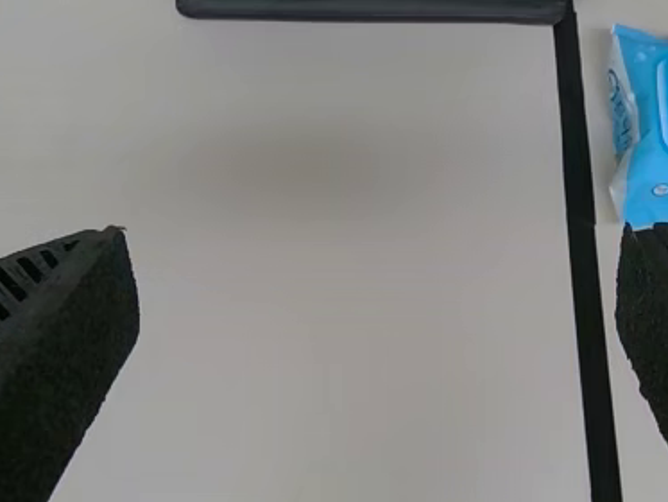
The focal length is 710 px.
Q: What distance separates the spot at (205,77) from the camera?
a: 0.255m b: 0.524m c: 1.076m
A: b
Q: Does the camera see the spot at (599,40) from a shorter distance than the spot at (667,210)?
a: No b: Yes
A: a
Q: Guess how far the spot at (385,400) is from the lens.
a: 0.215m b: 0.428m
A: b
